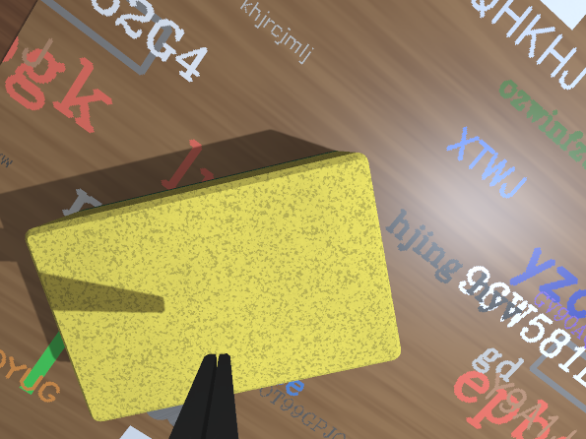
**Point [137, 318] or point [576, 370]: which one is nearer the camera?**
point [137, 318]

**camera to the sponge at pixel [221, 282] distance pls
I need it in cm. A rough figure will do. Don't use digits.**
twelve centimetres

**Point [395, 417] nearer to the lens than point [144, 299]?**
no

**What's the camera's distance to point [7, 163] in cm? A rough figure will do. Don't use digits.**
fourteen centimetres

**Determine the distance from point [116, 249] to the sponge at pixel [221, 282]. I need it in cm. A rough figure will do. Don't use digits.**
four centimetres

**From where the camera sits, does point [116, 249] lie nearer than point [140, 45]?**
yes

